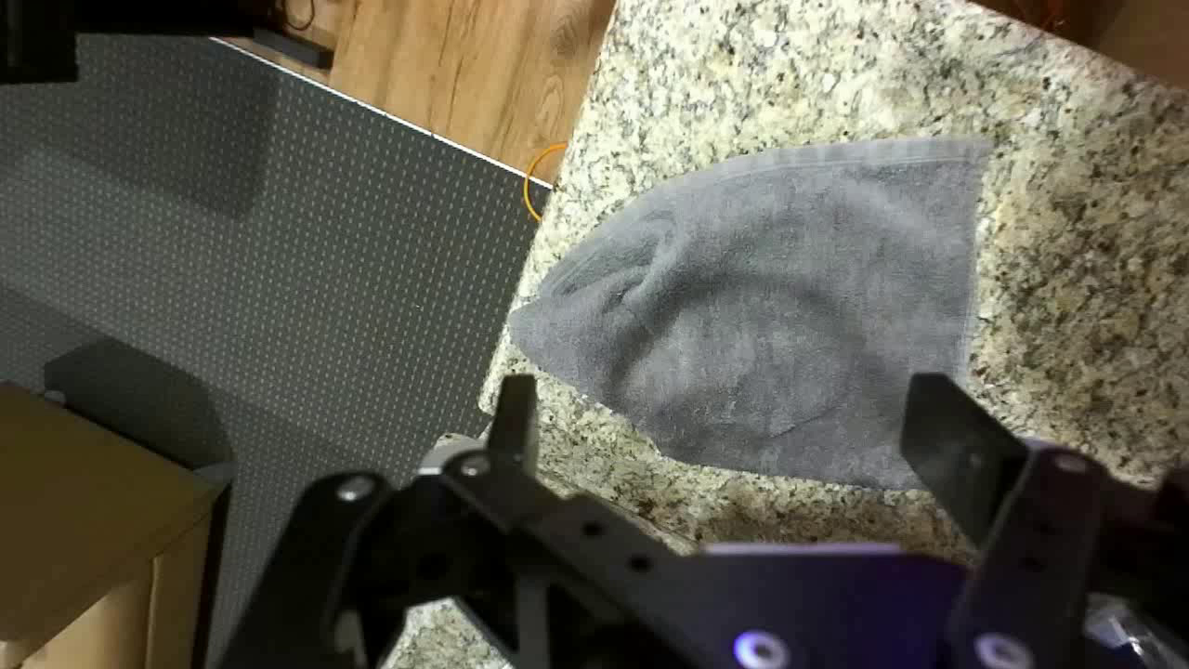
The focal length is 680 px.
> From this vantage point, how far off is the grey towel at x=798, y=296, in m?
The estimated depth of the grey towel at x=798, y=296 from the camera is 0.567 meters.
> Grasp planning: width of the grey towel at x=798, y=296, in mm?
The real width of the grey towel at x=798, y=296 is roughly 372 millimeters.
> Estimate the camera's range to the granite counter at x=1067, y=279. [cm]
The granite counter at x=1067, y=279 lies at roughly 53.9 centimeters from the camera.
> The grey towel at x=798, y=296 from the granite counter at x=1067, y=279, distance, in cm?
The distance from the grey towel at x=798, y=296 to the granite counter at x=1067, y=279 is 20.7 centimeters.
